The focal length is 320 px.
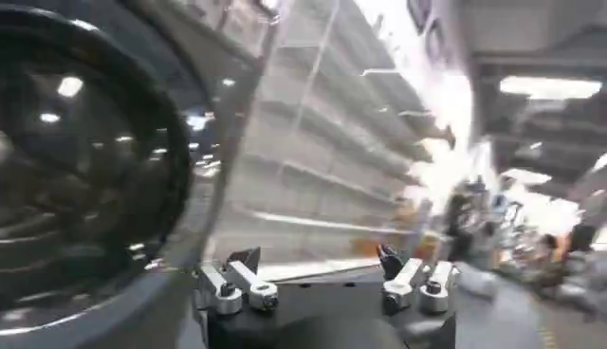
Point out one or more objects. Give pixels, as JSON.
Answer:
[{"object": "dark round glass", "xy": [77, 161]}]

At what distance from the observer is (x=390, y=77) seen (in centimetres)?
272.7

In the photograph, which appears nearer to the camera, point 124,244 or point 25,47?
point 25,47

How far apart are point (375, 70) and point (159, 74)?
7.736ft

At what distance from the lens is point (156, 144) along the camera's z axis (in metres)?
0.59

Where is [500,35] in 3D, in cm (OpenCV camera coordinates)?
(280.7, -210.7, 451.6)

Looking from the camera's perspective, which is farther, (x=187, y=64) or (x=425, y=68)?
(x=425, y=68)

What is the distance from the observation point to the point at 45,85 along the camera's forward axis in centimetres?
47.4

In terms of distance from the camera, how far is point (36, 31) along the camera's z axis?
43.2 centimetres

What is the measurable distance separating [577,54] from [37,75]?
6.24 metres

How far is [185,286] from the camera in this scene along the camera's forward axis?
2.272 feet

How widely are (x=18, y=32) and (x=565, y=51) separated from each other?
625.7 cm

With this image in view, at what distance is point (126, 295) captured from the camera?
0.58 metres

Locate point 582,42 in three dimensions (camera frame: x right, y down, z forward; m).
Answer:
(4.009, -2.012, 4.528)

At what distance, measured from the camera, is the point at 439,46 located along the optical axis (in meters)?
4.25

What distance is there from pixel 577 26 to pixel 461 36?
137.3 centimetres

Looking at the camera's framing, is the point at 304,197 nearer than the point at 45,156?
No

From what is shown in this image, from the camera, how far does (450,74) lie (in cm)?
490.8
